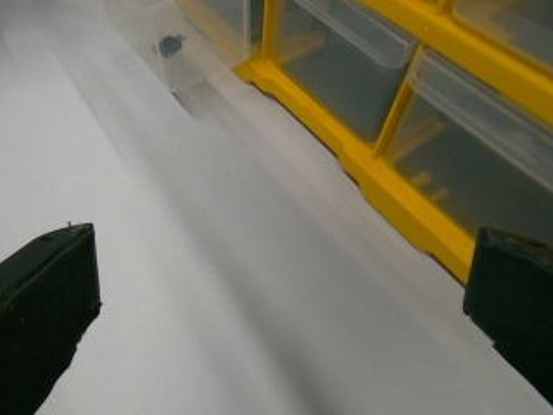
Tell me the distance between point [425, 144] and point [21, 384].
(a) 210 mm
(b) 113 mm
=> a
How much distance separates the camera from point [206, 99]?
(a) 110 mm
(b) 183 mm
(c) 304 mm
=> c
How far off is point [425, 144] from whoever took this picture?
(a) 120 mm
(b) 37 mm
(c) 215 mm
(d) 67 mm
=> c
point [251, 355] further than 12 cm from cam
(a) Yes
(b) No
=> a
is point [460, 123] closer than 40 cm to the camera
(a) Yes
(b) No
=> a
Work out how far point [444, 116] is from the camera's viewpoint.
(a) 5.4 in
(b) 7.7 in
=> b
